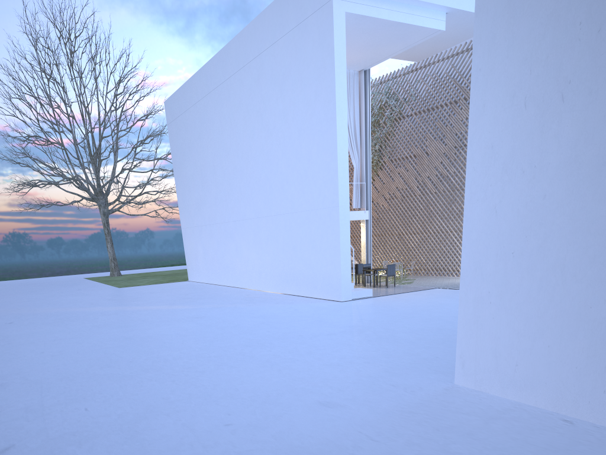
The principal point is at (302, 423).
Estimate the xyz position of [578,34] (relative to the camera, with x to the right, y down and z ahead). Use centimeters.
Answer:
(126, -177, 222)

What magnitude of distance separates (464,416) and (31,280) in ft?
68.9

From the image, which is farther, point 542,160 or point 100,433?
point 100,433

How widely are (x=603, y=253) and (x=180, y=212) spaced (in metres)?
12.8

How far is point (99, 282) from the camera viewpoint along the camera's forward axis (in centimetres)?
1549

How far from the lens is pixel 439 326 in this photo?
5.36m

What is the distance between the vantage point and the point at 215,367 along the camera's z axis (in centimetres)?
421

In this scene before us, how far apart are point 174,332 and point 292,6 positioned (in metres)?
5.23

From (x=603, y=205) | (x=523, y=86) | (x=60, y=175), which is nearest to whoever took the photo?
(x=603, y=205)

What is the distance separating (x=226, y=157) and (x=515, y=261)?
898 centimetres

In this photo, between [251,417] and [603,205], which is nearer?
[603,205]

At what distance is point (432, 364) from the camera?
389 cm

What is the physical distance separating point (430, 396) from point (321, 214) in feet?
17.9

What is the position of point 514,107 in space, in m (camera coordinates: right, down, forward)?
(1.11, -1.65, 2.55)

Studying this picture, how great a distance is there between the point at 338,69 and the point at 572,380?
20.2 feet

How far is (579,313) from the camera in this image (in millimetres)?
2512

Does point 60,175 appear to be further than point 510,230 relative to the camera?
Yes

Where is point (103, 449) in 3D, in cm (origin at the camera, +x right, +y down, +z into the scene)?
(-108, 14, 264)

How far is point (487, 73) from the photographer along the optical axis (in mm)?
2635

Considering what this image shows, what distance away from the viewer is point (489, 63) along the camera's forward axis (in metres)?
2.61

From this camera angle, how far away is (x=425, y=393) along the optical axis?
3.22 m

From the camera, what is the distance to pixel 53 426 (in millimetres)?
3033

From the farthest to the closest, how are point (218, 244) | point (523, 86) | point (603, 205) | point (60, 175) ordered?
point (60, 175), point (218, 244), point (523, 86), point (603, 205)
